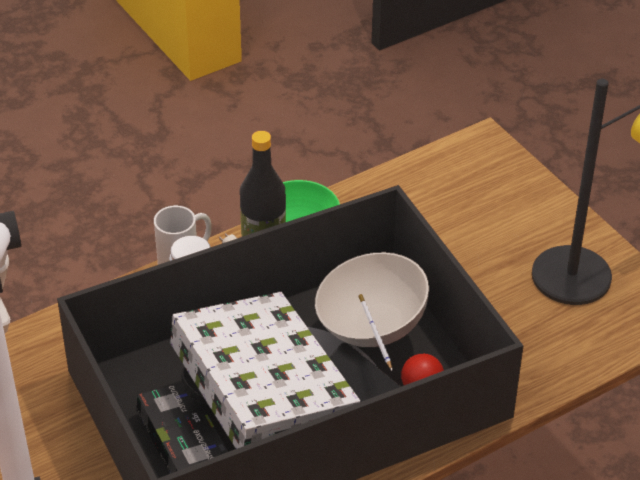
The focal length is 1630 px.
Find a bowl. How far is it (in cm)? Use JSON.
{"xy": [383, 296], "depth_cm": 267.9}
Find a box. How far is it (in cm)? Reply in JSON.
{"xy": [258, 367], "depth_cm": 244.6}
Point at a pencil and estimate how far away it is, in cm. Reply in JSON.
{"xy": [375, 330], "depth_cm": 253.6}
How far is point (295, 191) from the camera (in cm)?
290.4
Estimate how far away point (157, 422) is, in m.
2.504
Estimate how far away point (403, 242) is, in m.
2.751
